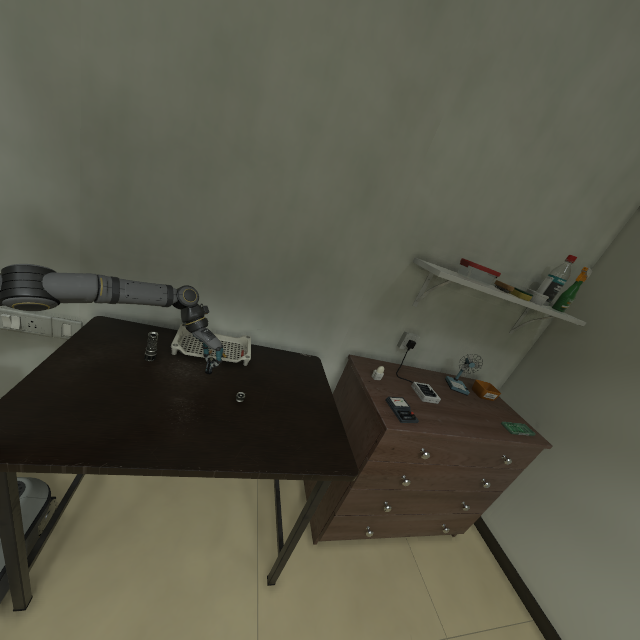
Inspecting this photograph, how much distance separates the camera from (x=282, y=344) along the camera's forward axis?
1.26m

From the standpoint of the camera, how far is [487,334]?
1496mm

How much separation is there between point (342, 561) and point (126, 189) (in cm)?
174.2

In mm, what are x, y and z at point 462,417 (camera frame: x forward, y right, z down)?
(1194, 620, 424)

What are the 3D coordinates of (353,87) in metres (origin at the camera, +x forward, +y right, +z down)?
(0.876, 0.107, -0.742)

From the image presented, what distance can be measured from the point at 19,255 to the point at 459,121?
5.157ft

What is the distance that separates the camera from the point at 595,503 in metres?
1.23

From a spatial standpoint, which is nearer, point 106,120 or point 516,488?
point 106,120

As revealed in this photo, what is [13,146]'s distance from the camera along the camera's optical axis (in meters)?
0.78

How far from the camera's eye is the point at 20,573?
0.77 meters

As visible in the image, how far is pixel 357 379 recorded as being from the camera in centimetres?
124.2

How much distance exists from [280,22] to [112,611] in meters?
1.90

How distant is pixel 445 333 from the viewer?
143.2 cm

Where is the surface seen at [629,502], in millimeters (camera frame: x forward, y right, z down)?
(1133, 1277, 753)

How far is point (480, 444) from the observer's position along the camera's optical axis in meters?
1.14

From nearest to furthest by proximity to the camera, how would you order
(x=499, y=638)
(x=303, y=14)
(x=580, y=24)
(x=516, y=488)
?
(x=303, y=14)
(x=580, y=24)
(x=499, y=638)
(x=516, y=488)

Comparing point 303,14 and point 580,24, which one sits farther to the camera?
point 580,24

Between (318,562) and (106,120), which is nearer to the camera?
(106,120)

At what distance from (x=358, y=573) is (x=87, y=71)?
205.9 cm

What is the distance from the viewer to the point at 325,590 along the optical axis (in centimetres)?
115.4

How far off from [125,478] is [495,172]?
2.07 metres

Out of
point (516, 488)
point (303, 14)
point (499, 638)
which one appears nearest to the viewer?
point (303, 14)

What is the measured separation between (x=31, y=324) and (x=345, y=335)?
1.22 m
